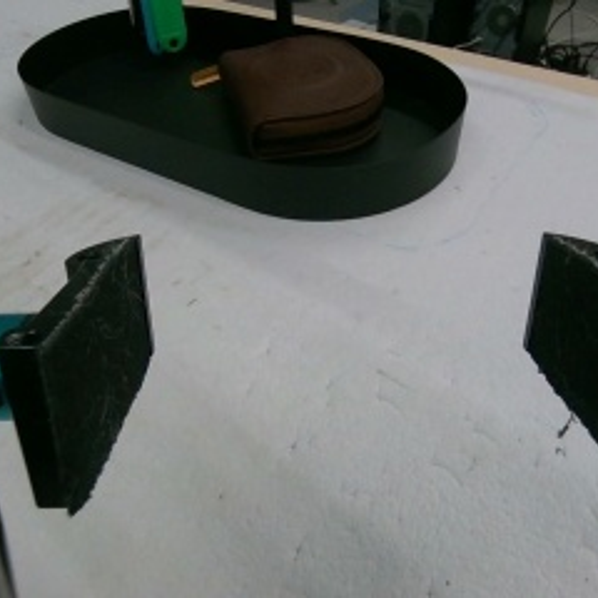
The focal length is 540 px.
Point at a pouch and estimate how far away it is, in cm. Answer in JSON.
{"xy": [302, 80], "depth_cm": 30.7}
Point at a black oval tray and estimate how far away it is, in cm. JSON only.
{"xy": [115, 98], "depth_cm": 36.7}
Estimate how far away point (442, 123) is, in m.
0.313
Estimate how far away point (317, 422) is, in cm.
18.4
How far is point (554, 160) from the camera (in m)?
0.290
